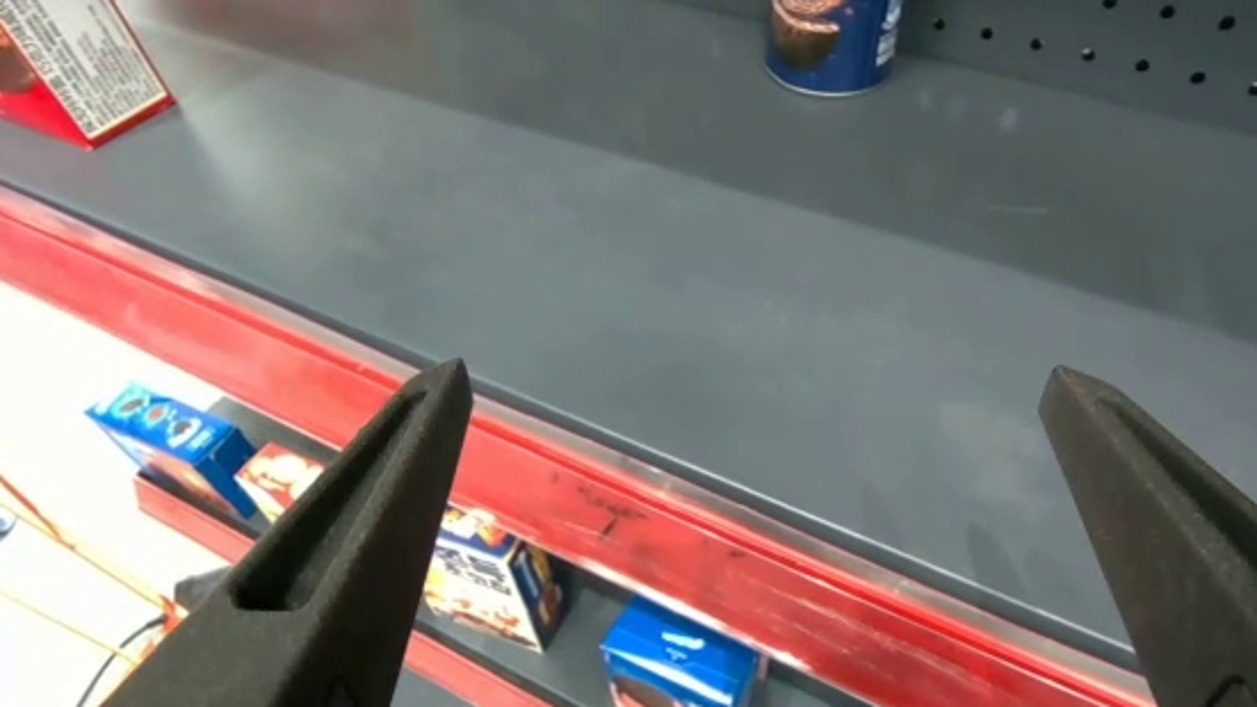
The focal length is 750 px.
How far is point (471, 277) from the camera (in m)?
0.30
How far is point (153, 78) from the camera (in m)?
0.36
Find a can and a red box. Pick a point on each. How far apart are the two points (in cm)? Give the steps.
Can: at (831, 35), depth ≈ 35.7 cm
Red box: at (69, 78), depth ≈ 33.2 cm
Difference across the image ≈ 34.2 cm
Depth difference = 35.7 − 33.2 = 2.5 cm
Straight-line distance = √(difference across the image² + depth difference²) = √(34.2² + 2.5²) = 34.3 cm
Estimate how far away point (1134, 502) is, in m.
0.10
